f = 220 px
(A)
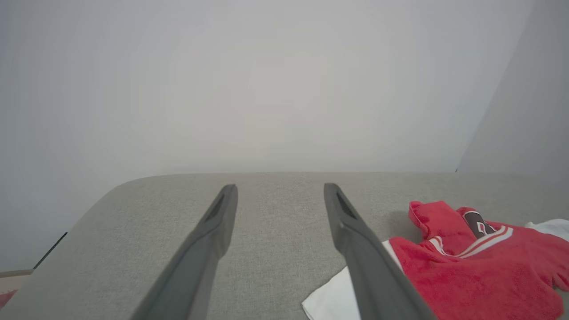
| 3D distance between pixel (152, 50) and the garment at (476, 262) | 0.633 m. |
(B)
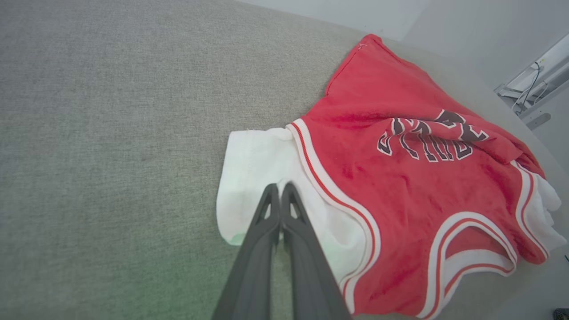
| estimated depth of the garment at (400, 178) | 0.177 m. |
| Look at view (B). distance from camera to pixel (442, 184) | 0.201 m. |
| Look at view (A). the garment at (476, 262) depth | 0.222 m. |
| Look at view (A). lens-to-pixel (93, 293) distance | 0.240 m. |
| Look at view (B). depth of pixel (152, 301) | 0.110 m. |
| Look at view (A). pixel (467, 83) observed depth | 0.594 m. |
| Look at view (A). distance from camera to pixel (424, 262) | 0.241 m. |
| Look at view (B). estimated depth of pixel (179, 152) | 0.149 m. |
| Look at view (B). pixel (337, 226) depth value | 0.135 m. |
